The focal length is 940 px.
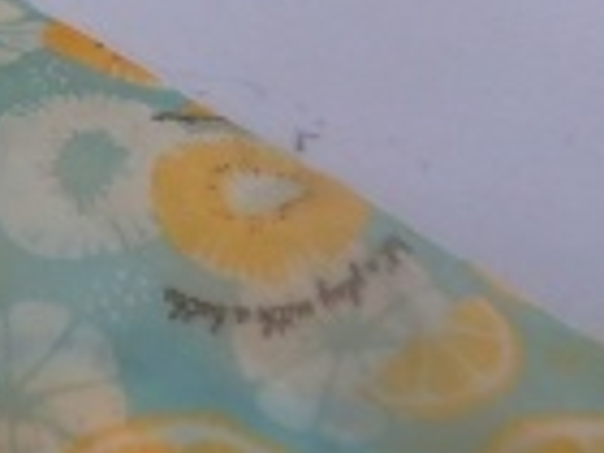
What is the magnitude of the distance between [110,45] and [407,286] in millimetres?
117

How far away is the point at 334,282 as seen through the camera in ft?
0.593

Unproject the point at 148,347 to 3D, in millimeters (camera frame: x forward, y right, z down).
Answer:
(175, -29, 23)

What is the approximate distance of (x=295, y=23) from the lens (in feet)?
0.840

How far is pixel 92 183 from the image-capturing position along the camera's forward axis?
19.4 centimetres

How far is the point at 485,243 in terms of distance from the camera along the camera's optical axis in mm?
199

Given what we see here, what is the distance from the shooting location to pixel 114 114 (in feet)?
0.685

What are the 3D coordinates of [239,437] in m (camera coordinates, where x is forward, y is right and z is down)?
(0.164, -0.011, 0.037)

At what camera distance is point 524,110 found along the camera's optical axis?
230mm

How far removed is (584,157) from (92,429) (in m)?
0.126

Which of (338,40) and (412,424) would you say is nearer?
(412,424)

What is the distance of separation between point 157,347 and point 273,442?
0.097 ft

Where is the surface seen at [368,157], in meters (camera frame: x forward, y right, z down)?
(0.219, 0.015, -0.016)

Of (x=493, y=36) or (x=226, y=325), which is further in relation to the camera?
(x=493, y=36)

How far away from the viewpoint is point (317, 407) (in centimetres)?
16.7

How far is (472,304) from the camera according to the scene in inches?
7.06

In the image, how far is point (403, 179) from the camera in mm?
214

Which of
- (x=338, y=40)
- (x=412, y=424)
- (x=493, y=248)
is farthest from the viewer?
(x=338, y=40)

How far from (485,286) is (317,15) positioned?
106mm

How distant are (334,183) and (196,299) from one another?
0.136ft

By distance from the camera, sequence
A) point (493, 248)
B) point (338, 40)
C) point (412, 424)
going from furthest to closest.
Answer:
1. point (338, 40)
2. point (493, 248)
3. point (412, 424)

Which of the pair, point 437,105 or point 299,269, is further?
point 437,105

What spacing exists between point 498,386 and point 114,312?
0.073 meters
